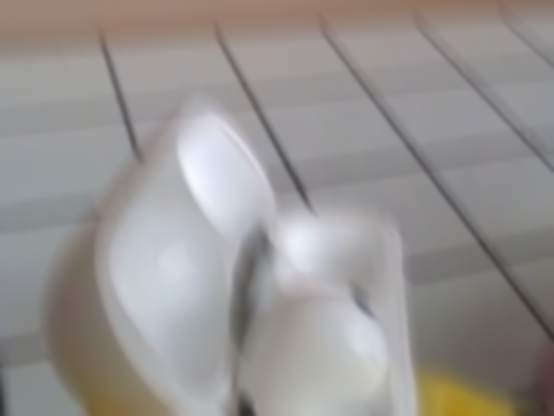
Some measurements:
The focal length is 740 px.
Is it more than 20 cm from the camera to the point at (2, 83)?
Yes.
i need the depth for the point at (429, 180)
52.7 cm.
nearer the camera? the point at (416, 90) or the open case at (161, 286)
The open case at (161, 286).
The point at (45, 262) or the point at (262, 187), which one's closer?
The point at (262, 187).
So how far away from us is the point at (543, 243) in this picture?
48.9 cm.
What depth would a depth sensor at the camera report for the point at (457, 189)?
52.2 cm.
